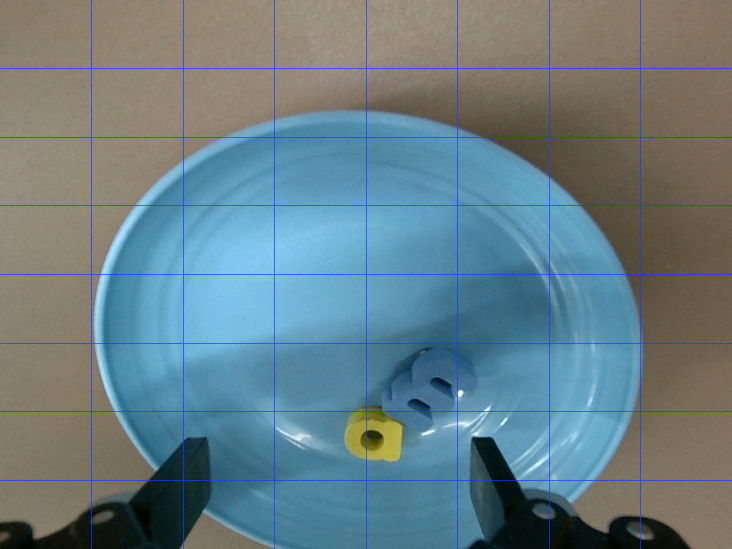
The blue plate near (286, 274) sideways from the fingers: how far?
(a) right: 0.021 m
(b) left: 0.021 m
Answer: b
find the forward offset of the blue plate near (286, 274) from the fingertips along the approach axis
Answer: 0.011 m
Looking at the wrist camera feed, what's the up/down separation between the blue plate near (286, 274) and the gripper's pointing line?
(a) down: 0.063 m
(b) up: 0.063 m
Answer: b
